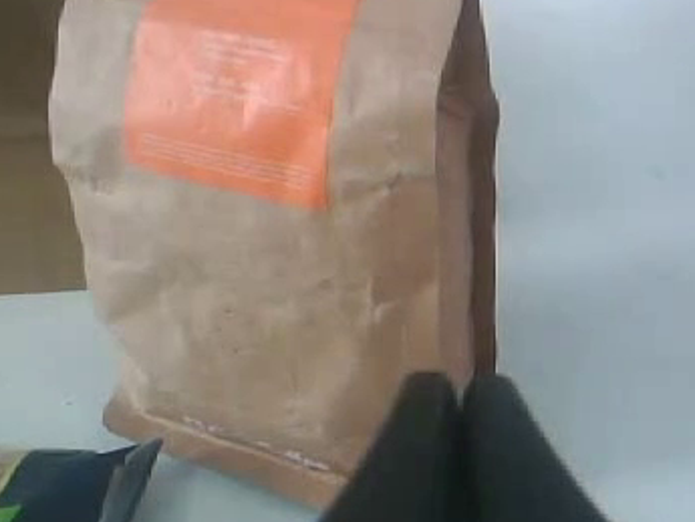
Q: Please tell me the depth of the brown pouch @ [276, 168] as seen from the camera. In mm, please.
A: 271mm
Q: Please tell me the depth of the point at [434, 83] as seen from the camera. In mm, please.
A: 238mm
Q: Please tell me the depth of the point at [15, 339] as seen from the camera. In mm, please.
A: 432mm
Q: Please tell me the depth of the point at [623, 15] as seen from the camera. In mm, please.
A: 551mm
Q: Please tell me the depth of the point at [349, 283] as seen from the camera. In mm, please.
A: 277mm
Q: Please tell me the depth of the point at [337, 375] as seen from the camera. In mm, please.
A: 299mm
